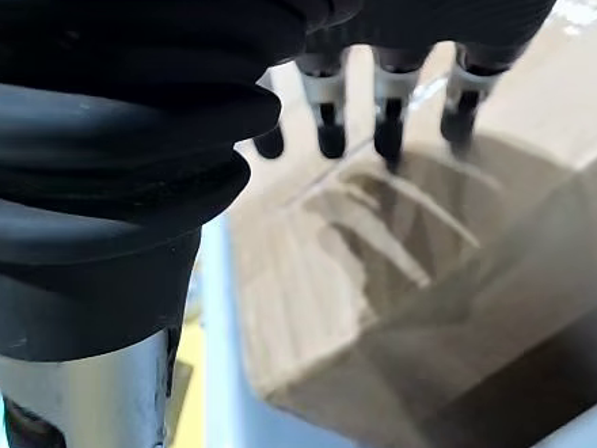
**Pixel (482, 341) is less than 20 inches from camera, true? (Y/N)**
Y

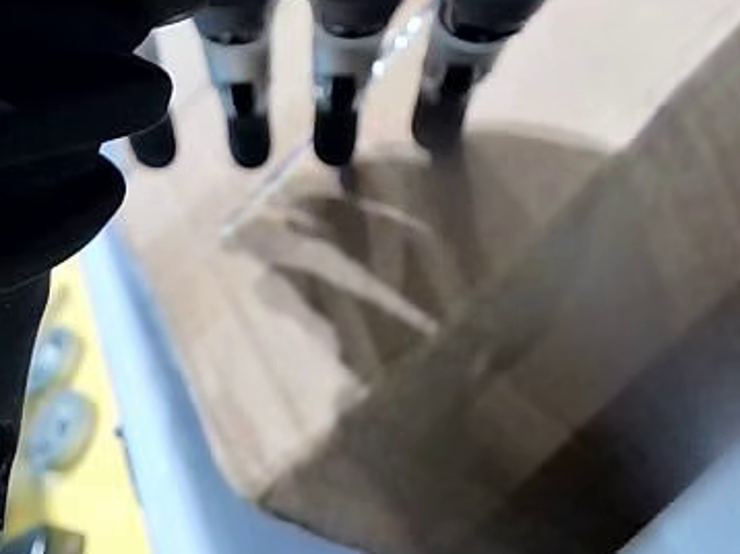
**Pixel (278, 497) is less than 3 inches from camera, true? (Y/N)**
N

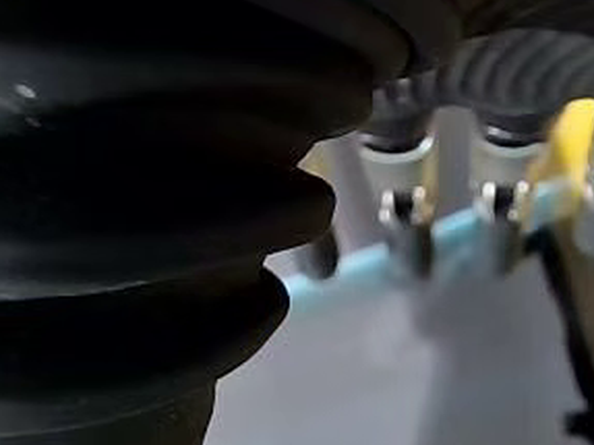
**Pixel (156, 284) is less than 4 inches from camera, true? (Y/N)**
Y

